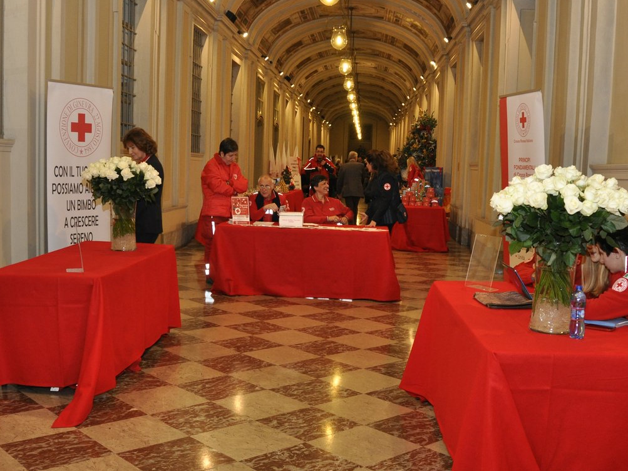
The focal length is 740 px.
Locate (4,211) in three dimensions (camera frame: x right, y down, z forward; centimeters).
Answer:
(-258, -20, 621)

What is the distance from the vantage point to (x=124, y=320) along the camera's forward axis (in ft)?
14.8

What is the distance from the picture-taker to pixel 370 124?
158ft

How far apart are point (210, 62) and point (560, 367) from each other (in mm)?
12092

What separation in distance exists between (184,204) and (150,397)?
7656 mm

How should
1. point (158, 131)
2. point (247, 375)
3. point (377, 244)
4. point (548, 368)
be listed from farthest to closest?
point (158, 131) > point (377, 244) > point (247, 375) > point (548, 368)

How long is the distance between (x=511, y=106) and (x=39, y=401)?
195 inches

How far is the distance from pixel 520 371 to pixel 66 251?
11.6ft

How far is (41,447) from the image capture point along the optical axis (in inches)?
138

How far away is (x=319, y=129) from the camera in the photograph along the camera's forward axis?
39081 mm

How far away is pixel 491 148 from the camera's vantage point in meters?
10.9

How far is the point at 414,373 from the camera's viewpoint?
171 inches

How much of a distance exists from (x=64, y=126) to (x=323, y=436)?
3765 mm

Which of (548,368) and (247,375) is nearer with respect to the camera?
(548,368)

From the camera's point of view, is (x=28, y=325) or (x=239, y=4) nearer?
(x=28, y=325)

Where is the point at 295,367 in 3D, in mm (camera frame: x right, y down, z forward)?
(-128, 905, 5029)

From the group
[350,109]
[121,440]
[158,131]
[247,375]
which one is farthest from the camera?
[350,109]

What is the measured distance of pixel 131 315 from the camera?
4641 mm

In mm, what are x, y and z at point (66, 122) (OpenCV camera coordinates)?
(-2055, -936, 6220)

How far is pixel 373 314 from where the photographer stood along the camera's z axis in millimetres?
6922

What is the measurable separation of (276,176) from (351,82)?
1213cm

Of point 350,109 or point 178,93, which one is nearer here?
point 178,93

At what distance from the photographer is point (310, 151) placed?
35449mm
